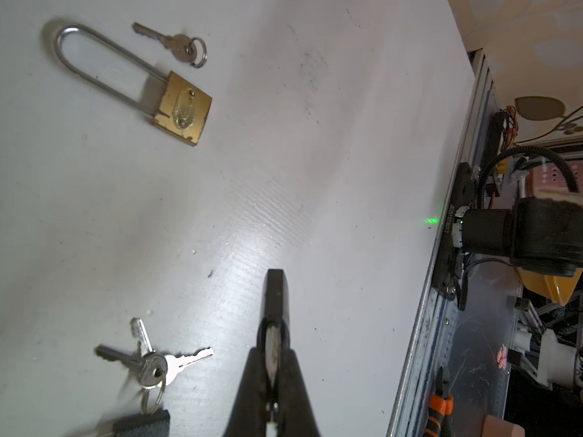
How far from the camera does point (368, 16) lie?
0.27m

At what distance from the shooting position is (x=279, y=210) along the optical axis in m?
0.20

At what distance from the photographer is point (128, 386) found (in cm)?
13.7

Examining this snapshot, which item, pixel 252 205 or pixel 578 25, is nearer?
pixel 252 205

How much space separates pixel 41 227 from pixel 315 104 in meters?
0.20

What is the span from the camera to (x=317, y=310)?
0.23 meters

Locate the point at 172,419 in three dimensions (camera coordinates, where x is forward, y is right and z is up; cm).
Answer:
(15.4, -7.4, -11.6)

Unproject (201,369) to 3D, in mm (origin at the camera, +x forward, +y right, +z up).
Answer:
(165, -60, -92)

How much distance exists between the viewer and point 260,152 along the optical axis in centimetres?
18.8

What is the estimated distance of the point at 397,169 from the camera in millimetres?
312

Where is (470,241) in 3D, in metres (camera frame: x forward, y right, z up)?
(0.381, 0.249, -0.031)

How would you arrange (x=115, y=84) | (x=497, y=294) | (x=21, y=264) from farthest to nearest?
(x=497, y=294) > (x=115, y=84) > (x=21, y=264)

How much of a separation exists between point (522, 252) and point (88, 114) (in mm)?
436

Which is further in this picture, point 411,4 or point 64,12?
point 411,4

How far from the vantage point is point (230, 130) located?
0.17 meters

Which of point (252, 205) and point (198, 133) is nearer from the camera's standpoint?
point (198, 133)

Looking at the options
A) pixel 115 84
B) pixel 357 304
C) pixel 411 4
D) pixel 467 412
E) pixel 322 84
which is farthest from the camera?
pixel 467 412

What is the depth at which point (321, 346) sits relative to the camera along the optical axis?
0.24 m

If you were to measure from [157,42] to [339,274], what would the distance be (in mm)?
218

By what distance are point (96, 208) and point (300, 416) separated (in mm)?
129

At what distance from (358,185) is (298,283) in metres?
0.11

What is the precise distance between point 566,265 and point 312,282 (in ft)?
0.98

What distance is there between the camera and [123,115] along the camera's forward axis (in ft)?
0.43
